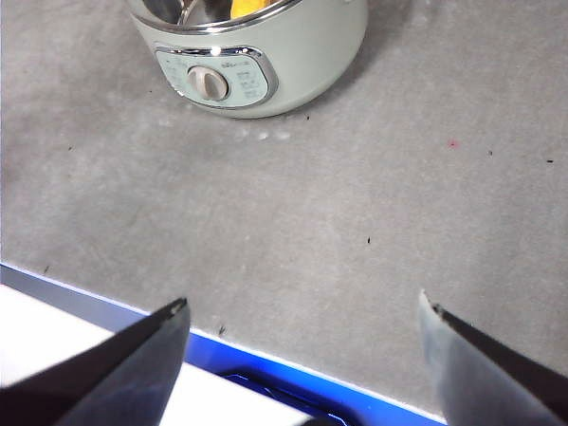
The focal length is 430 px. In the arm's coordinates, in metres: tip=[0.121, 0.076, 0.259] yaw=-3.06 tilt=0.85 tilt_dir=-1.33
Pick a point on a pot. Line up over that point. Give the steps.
Pot: at (252, 57)
Spot straight below the gripper: (362, 392)
Error right in the image ~ -0.078 m
Error up in the image ~ 0.275 m
Image right, in the arm's axes = (cos(yaw), sin(yaw)) = (cos(-3.06), sin(-3.06)) = (-0.997, -0.082)
Image up, in the arm's axes = (-sin(yaw), cos(yaw)) = (0.082, -0.997)
Move = error right * image right + error up * image up = -0.078 * (-0.997, -0.082) + 0.275 * (0.082, -0.997) = (0.100, -0.268) m
New position = tip + move = (0.121, 0.076) + (0.100, -0.268) = (0.221, -0.192) m
Length of the move = sqrt(0.100**2 + (-0.268)**2) = 0.286 m
Already lined up (within 0.02 m)? 0.286 >= 0.02, so no
